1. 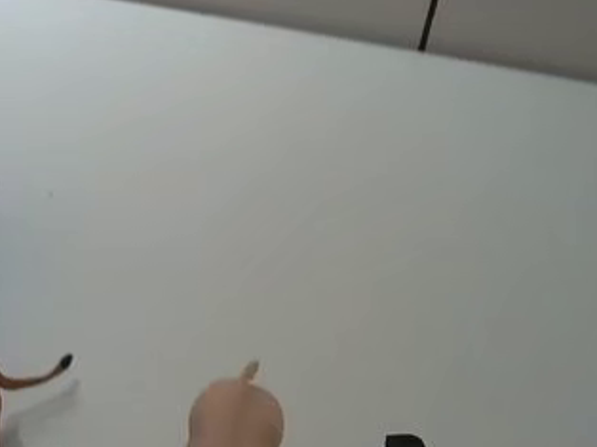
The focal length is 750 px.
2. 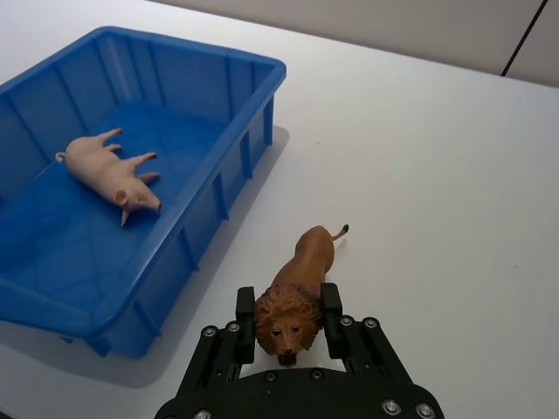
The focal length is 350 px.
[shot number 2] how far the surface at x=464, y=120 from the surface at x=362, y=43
Approx. 18.8 cm

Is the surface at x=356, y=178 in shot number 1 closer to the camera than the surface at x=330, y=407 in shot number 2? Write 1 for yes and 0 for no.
0

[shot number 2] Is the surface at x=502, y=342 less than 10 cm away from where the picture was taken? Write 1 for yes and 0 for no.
0

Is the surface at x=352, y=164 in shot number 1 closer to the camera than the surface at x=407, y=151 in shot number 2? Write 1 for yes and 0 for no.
0

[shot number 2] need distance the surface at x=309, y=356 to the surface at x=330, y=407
Approx. 10.2 cm

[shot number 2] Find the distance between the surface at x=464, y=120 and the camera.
Approx. 35.5 cm

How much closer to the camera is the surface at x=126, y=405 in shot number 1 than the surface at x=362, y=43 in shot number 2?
19.1 cm

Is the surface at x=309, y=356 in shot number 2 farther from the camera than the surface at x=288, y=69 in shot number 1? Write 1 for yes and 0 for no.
0

